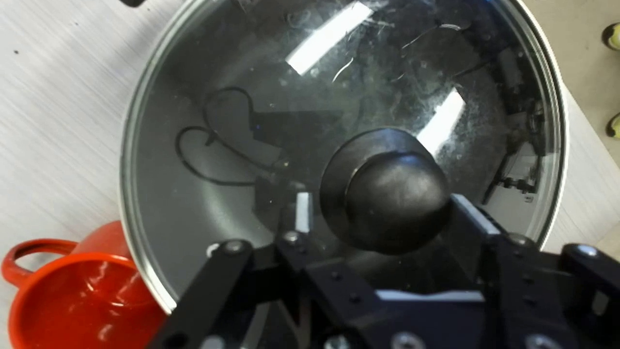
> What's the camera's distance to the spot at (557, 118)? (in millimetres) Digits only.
198
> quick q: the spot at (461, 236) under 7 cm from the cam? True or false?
false
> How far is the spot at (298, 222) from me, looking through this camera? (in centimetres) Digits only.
13.6
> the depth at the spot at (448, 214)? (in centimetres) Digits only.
15.7
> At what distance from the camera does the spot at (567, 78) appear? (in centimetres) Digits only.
146.3
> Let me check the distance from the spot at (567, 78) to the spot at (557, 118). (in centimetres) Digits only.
160.5
